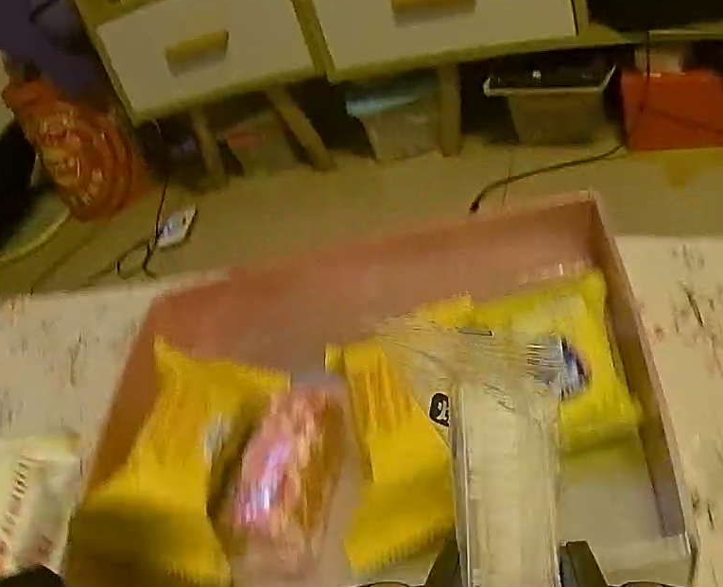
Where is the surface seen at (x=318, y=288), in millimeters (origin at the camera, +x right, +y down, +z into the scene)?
(-24, -3, 396)

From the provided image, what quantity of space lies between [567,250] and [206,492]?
21.8cm

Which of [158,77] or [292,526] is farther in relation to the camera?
[158,77]

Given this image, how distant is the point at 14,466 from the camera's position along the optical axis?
206mm

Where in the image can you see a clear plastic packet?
[506, 500]

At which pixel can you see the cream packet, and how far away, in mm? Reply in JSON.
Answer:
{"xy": [9, 500], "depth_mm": 197}

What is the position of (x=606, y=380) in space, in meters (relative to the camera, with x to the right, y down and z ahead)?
(0.098, 0.034, 0.269)

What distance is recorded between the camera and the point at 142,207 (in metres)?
1.407

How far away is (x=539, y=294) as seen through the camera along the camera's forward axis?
12.57 inches

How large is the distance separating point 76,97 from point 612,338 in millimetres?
1271

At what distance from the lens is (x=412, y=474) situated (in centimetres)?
25.3

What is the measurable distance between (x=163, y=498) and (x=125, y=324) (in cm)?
22.5

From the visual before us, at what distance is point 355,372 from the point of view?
298 mm

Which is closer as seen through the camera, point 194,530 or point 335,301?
point 194,530

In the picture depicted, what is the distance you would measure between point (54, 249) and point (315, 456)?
134.6 centimetres

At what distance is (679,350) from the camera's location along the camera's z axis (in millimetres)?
304

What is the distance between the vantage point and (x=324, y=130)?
1.233 m

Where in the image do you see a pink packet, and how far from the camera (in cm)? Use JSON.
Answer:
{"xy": [288, 481], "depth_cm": 28.6}

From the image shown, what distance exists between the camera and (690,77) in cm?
90.0

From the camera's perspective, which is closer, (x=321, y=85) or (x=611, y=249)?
(x=611, y=249)
